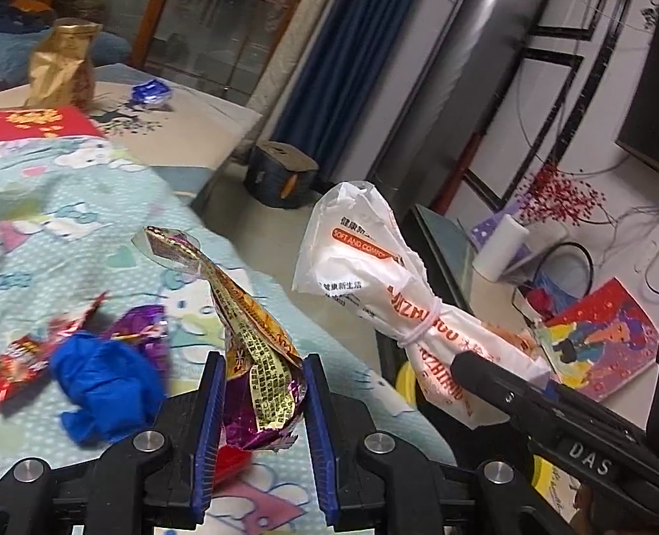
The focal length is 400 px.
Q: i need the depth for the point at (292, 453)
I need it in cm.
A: approx. 23.3 centimeters
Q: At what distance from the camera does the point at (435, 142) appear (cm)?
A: approx. 177.7 centimeters
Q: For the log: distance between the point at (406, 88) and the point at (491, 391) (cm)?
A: approx. 214.1 centimeters
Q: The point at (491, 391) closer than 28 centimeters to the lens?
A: yes
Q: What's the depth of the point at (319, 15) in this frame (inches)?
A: approx. 66.5 inches
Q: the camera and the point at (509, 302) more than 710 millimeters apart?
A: yes
